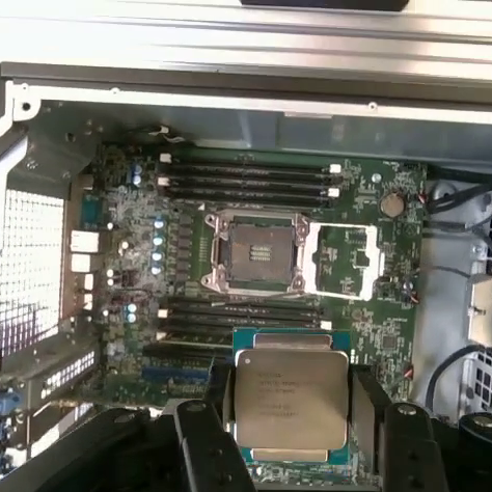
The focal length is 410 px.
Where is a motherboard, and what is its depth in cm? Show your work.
Position in the image: (222, 241)
Opposite edges: (96, 272), (415, 288)
Size in pixels = sqrt((415 - 96)**2 + (288 - 272)**2) = 319 px
Real size ~ 28.8 cm
Depth = focal length * real size / size in pixels = 410 * 28.8 / 319 = 37.0 cm
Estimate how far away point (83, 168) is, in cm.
32.5
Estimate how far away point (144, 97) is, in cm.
22.0
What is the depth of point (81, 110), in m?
0.272
